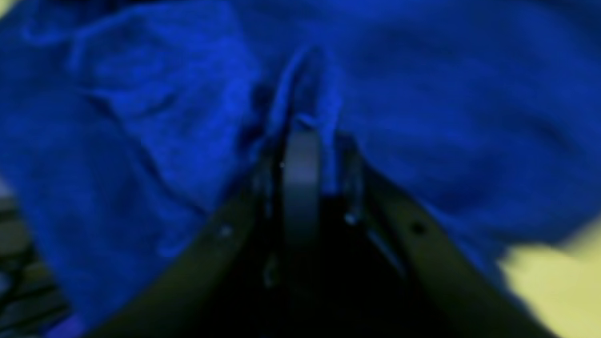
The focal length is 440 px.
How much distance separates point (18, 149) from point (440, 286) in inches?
6.39

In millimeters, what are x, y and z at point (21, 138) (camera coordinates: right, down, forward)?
(-100, -11, 170)

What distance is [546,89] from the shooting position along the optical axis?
5.10 inches

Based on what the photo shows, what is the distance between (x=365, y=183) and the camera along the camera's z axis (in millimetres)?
98

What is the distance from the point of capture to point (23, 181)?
0.548 feet

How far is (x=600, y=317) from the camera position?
0.442 ft

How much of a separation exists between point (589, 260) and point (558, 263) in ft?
0.033

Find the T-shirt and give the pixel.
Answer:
(474, 34)

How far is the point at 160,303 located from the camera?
67 millimetres

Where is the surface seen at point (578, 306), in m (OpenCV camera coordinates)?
(0.094, 0.047, 0.138)

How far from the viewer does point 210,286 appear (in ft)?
0.230

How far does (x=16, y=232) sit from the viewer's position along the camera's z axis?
235mm

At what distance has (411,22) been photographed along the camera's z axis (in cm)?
14.2

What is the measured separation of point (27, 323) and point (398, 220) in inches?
9.00
